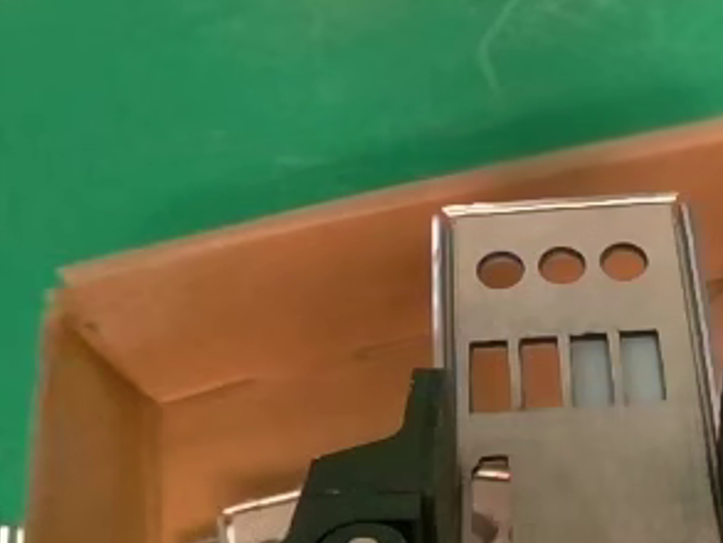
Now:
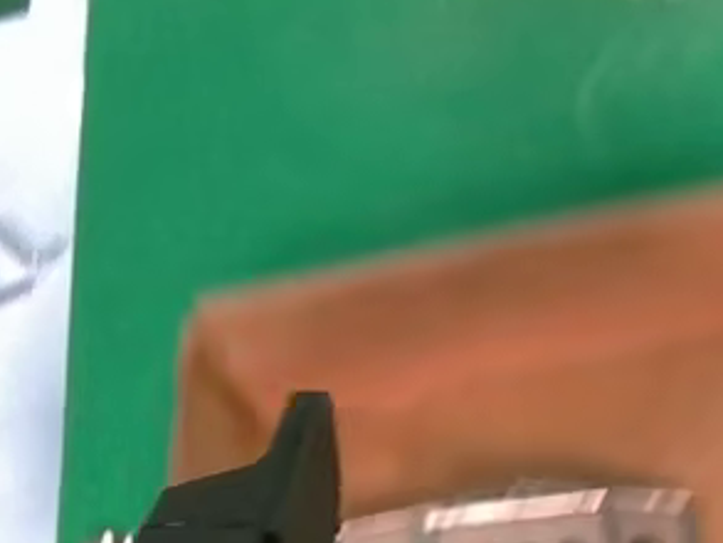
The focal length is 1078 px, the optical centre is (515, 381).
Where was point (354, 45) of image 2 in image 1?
out of view
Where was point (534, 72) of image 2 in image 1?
[433, 25]
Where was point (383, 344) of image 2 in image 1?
[268, 312]
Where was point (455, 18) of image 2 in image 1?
out of view
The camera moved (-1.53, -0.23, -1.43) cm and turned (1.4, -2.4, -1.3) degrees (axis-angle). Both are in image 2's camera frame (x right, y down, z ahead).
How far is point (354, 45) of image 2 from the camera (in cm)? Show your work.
In image 1: out of view, so can't triangulate
Depth ≈ 37.4 cm
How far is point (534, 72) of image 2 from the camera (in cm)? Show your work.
In image 1: (433, 25)
Lens distortion: small
With the camera's turn undone = (433, 25) rotated by (-1.4, 2.4, 1.3) degrees = (486, 53)
Shift in x = 486 − 534 = -48 px
Pixels from centre = 486 − 515 = -29 px
Depth = (focal length × move right − pixels from centre × move ahead) ÷ shift = (1078 × (-1.53) − (-29) × (-1.43)) ÷ (-48) = (-1649.34 − 41.47) ÷ (-48) = -1690.81 ÷ (-48) = 35.2 cm
